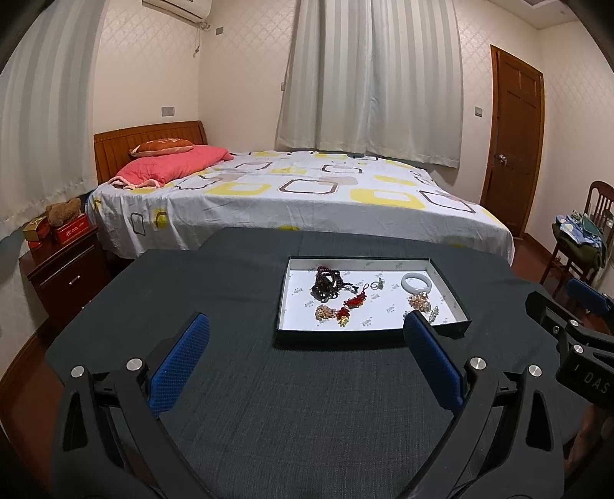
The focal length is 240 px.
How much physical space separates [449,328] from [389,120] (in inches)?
73.94

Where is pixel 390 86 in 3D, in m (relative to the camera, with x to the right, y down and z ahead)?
(0.697, -1.350, 1.553)

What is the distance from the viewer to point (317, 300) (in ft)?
1.410

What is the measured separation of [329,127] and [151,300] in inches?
74.25

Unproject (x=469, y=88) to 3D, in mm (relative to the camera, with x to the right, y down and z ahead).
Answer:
(1496, -1477, 1420)

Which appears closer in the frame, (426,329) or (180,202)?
(426,329)

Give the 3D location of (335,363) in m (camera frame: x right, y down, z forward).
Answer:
(0.041, 0.165, 0.311)

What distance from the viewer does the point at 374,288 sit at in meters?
0.460

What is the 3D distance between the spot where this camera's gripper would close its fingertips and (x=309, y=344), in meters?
0.232

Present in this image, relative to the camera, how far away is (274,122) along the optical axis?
195.2 centimetres

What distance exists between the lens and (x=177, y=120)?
1700mm

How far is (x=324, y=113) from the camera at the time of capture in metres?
1.764

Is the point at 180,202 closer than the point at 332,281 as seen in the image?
No

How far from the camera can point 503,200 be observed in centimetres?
182.0

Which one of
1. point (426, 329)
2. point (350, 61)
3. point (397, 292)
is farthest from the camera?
point (350, 61)

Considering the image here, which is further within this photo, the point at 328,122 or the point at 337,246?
the point at 328,122

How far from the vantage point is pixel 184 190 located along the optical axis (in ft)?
2.945

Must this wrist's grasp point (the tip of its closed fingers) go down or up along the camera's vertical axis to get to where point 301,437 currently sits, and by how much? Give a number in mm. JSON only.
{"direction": "down", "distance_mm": 185}

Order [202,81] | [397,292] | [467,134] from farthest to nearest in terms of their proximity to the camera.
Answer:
[202,81], [467,134], [397,292]

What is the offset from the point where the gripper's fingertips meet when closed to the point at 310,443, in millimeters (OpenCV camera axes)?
(4, 189, 73)

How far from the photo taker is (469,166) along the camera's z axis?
5.848 feet

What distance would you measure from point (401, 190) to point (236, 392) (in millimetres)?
909

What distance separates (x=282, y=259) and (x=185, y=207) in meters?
0.522

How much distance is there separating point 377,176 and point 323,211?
0.572m

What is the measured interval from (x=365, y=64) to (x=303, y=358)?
6.904ft

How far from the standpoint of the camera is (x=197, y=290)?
0.441 meters

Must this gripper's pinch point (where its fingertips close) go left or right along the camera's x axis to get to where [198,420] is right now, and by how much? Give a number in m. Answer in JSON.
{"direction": "left", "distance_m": 0.136}
